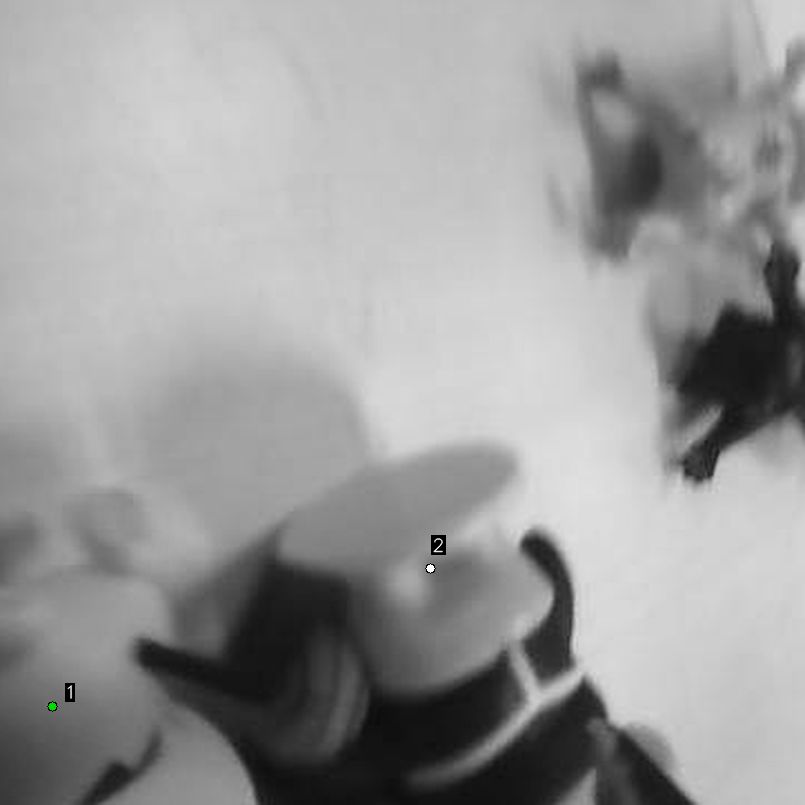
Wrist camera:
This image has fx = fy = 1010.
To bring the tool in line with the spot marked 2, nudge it right.
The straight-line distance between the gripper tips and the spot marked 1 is 0.02 m.
